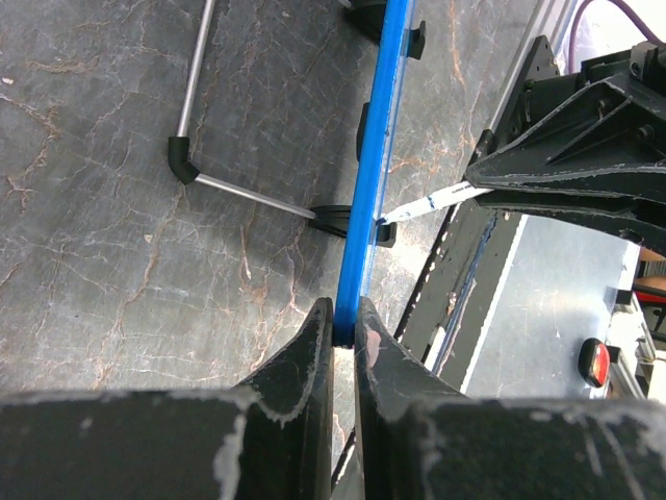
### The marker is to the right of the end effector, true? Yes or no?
yes

